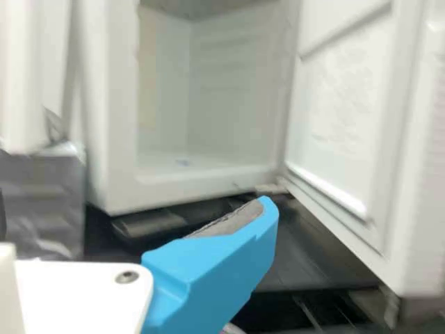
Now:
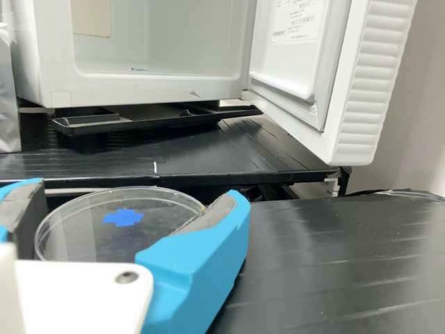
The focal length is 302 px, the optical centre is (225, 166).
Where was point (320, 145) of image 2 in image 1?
[385, 270]
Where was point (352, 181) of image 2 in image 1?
hidden
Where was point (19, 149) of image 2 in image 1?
[80, 256]
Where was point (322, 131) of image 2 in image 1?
[386, 257]
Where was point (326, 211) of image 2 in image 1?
out of view
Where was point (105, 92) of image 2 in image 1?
[159, 194]
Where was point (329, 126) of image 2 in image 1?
[395, 256]
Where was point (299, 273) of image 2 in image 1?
out of view
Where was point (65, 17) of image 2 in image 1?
[132, 135]
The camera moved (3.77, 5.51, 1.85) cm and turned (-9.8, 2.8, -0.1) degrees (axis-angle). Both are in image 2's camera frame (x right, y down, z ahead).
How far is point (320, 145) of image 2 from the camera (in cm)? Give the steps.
Same point in image 1: (385, 270)
Lens distortion: small
With the camera's turn undone = (385, 270) rotated by (9.8, -2.8, 0.1) degrees = (360, 213)
Disparity in y = 213 - 145 = 68 px
Pixels from centre = 213 - 166 = 47 px
Depth = (focal length × move down - pixels from centre × move ahead) / disparity = (302 × 5.51 - 47 × 1.85) / 68 = (1664.02 - 86.95) / 68 = 1577.07 / 68 = 23.2 cm
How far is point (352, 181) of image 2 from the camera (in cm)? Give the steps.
Same point in image 1: hidden, so can't triangulate
Depth ≈ 36.1 cm
